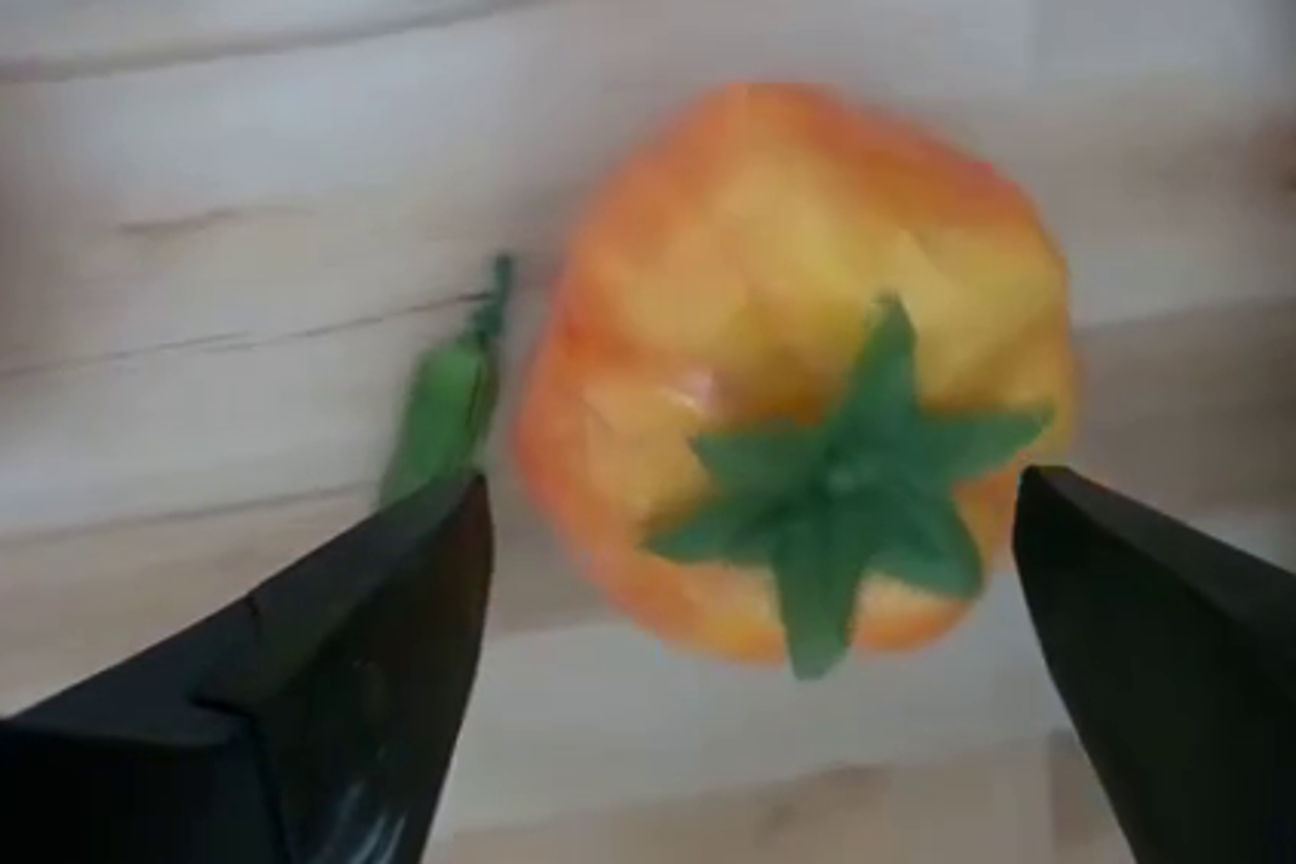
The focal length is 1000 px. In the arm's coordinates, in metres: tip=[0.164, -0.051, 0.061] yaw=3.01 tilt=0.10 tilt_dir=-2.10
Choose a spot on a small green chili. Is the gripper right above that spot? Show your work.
Small green chili: at (445, 412)
Going straight down, the gripper lands at: (708, 343)
Error right in the picture ≈ -0.046 m
Error up in the picture ≈ -0.011 m
Picture right, in the arm's axes = (cos(yaw), sin(yaw)) = (cos(3.01), sin(3.01)) = (-0.991, 0.131)
Picture up, in the arm's axes = (-sin(yaw), cos(yaw)) = (-0.131, -0.991)
Move = error right × picture right + error up × picture up = -0.046 × (-0.991, 0.131) + (-0.011) × (-0.131, -0.991) = (0.047, 0.005) m
Target = tip + move = (0.164, -0.051) + (0.047, 0.005) = (0.211, -0.046) m
Distance to move = √(0.047² + 0.005²) = 0.047 m
Lined up (within 0.02 m)? 0.047 ≥ 0.02, so no
